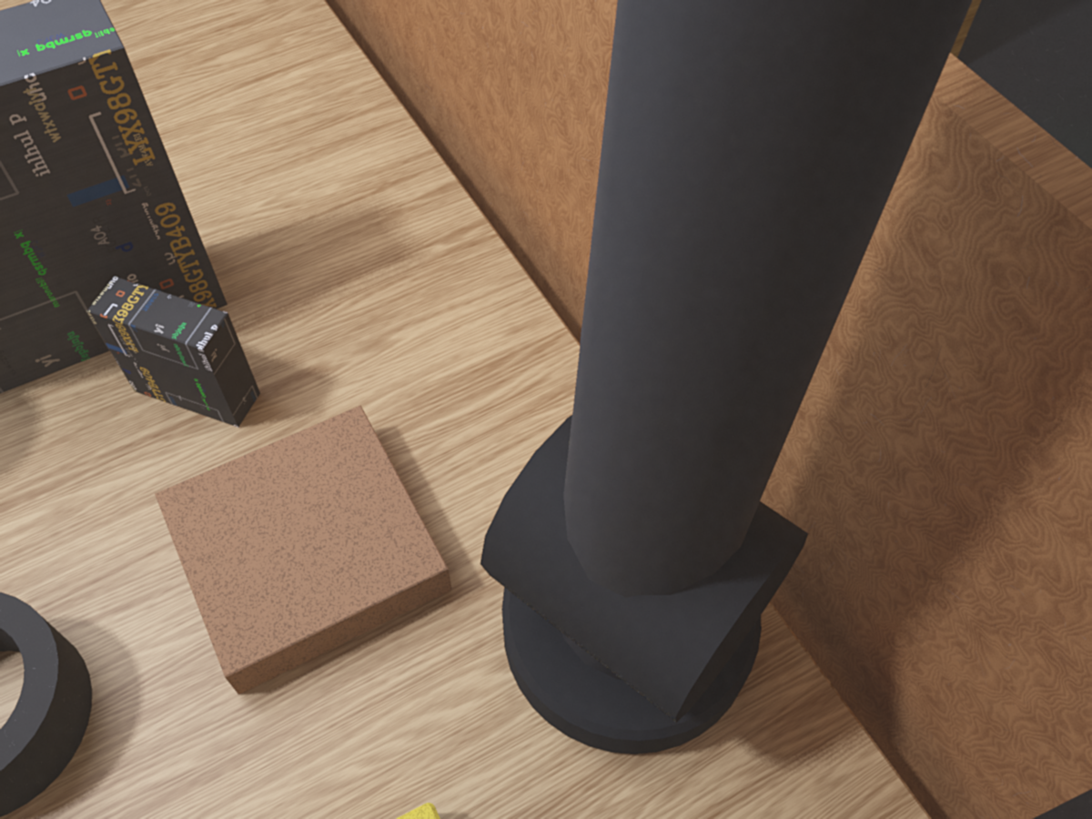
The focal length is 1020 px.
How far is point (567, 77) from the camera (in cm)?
59.3
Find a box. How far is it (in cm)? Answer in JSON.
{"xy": [176, 350], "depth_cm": 59.5}
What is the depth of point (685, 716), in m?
0.52
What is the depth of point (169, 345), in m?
0.59
